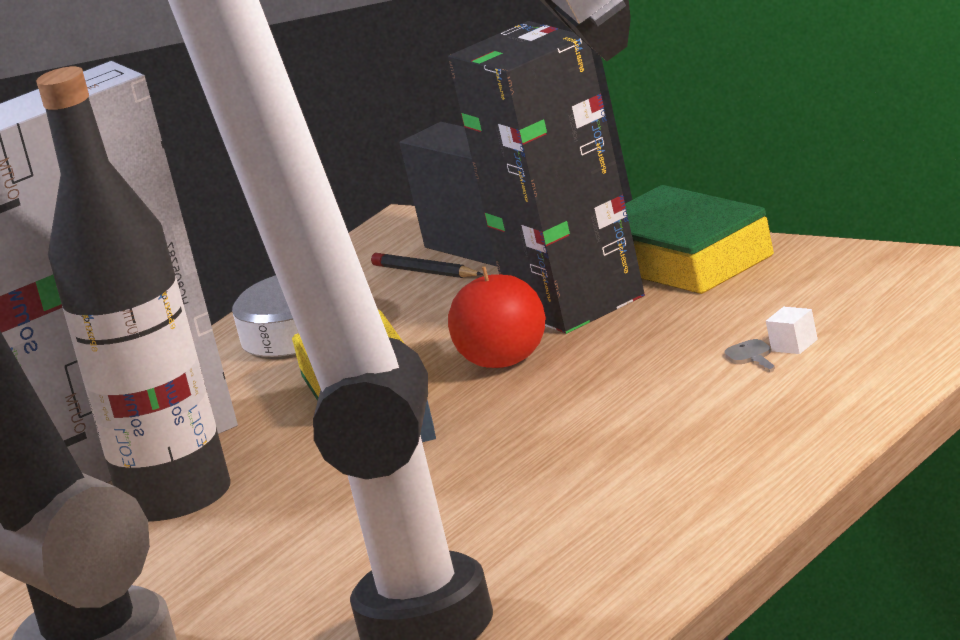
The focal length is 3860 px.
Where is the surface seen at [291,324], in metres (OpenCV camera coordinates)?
(-0.133, 0.003, 2.726)

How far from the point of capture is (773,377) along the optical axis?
8.304 ft

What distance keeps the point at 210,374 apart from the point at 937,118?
69.1 centimetres

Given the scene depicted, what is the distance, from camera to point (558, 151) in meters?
2.635

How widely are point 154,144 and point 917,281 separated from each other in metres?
0.524

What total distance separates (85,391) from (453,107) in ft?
9.070

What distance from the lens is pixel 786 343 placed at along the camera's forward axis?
2559 millimetres

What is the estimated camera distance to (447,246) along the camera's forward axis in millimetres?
2854

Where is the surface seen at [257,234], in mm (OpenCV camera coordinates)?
(-290, -111, 5031)

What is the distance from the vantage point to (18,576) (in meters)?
2.305

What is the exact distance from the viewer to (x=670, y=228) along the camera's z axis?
106.65 inches

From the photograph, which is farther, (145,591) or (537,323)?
(537,323)

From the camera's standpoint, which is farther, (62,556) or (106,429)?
(106,429)

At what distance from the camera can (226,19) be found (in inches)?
84.09

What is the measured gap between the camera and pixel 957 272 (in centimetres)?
262.3

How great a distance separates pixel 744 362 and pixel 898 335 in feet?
0.338

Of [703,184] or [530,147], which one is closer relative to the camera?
[530,147]

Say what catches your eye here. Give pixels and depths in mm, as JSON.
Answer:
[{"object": "sponge", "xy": [696, 237], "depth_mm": 2683}, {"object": "key", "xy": [750, 353], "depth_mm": 2566}]
